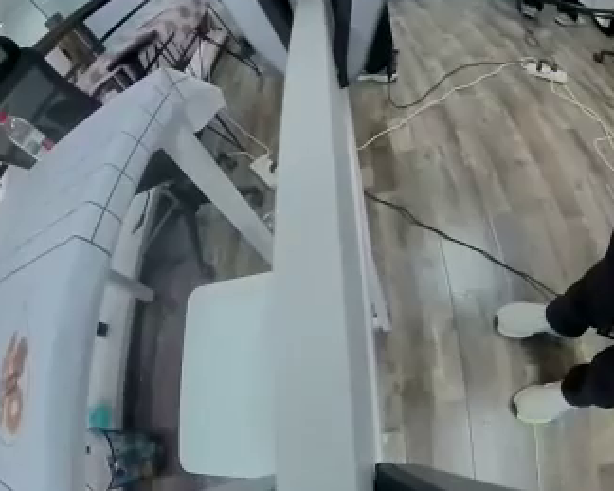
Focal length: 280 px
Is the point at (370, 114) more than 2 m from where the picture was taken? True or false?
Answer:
False
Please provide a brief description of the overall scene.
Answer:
The photo shows an indoor space with a wood-patterned floor, across which several cables run. A table draped with a light, creased cloth stands on the left, and a pale vertical structure occupies the centre. The lower legs of a person dressed in dark trousers are visible on the right.
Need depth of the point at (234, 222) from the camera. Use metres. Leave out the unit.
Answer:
0.822
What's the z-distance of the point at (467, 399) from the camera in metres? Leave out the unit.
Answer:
0.671
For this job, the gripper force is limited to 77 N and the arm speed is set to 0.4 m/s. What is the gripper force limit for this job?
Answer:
77 N
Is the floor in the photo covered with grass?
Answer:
No, it is not.
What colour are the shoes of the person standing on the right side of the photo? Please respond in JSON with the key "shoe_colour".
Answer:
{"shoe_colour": "white"}
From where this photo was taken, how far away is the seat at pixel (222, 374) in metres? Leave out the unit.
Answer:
0.511
